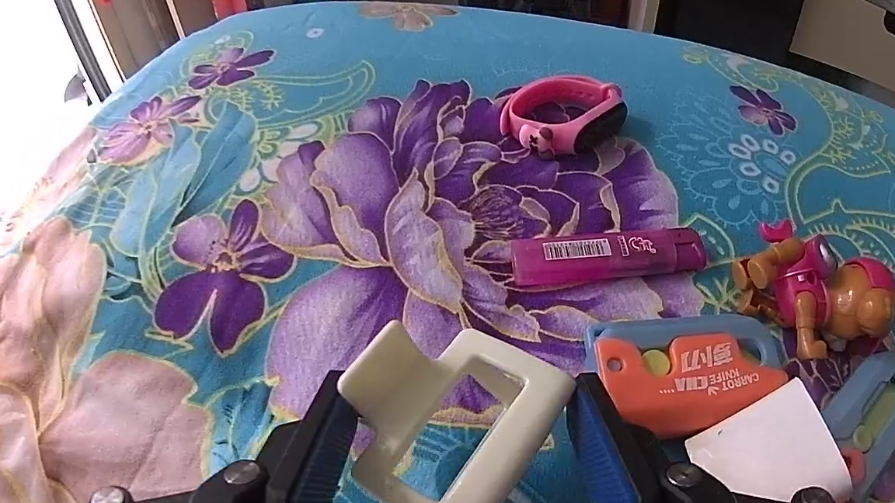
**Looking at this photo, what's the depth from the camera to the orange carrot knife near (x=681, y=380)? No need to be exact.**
13 cm

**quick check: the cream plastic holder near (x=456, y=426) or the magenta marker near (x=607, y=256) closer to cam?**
The cream plastic holder

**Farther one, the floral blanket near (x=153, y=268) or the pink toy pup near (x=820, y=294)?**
The floral blanket

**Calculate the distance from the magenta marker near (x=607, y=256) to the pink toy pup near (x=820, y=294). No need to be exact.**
9 cm

